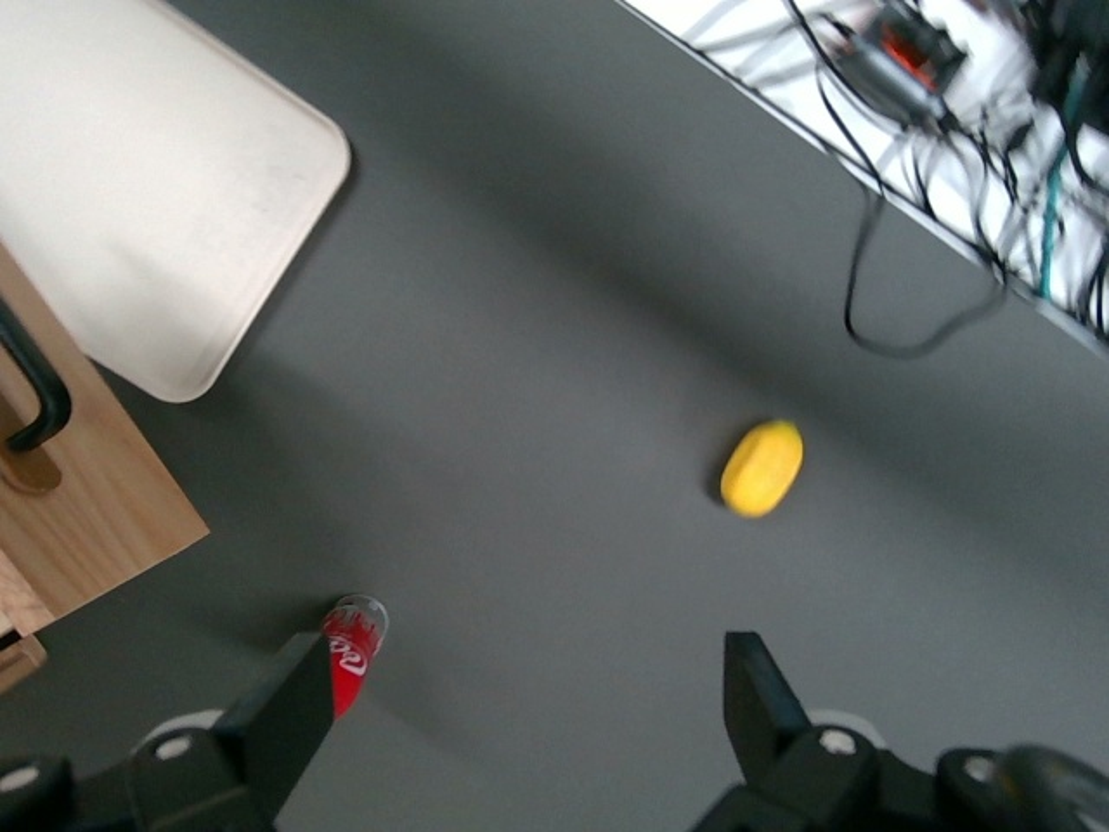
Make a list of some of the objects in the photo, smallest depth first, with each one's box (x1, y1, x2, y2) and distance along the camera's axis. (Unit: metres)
1. white tray: [0, 0, 350, 402]; 0.537 m
2. yellow lemon: [721, 421, 804, 518]; 0.558 m

